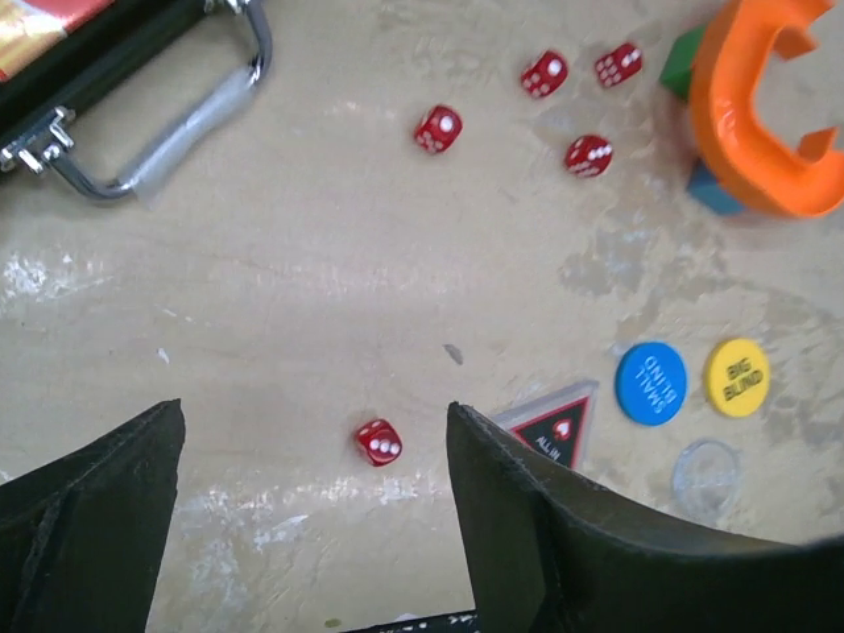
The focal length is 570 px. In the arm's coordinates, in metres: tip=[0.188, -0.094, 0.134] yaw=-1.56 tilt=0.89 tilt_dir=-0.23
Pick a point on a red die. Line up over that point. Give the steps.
Red die: at (376, 438)
Going straight down, the gripper lands at: (251, 374)
Error right in the picture: about 0.058 m
Error up in the picture: about -0.031 m
Picture right, in the arm's axes = (cos(yaw), sin(yaw)) = (cos(-1.56), sin(-1.56)) = (0.011, -1.000)
Picture up, in the arm's axes = (-sin(yaw), cos(yaw)) = (1.000, 0.011)
Move = error right * picture right + error up * picture up = 0.058 * (0.011, -1.000) + (-0.031) * (1.000, 0.011) = (-0.030, -0.058) m
Target = tip + move = (0.188, -0.094) + (-0.030, -0.058) = (0.158, -0.152) m
Length of the move = sqrt((-0.030)^2 + (-0.058)^2) = 0.065 m
Lined up already (within 0.02 m)? 0.065 >= 0.02, so no
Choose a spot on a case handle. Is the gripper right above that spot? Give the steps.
Case handle: at (38, 150)
Going straight down, the gripper lands at: (251, 374)
Error right in the picture: about -0.086 m
Error up in the picture: about 0.089 m
Picture right, in the arm's axes = (cos(yaw), sin(yaw)) = (cos(-1.56), sin(-1.56)) = (0.011, -1.000)
Picture up, in the arm's axes = (-sin(yaw), cos(yaw)) = (1.000, 0.011)
Move = error right * picture right + error up * picture up = -0.086 * (0.011, -1.000) + 0.089 * (1.000, 0.011) = (0.088, 0.087) m
Target = tip + move = (0.188, -0.094) + (0.088, 0.087) = (0.276, -0.007) m
Length of the move = sqrt(0.088^2 + 0.087^2) = 0.124 m
Lined up (within 0.02 m)? 0.124 >= 0.02, so no
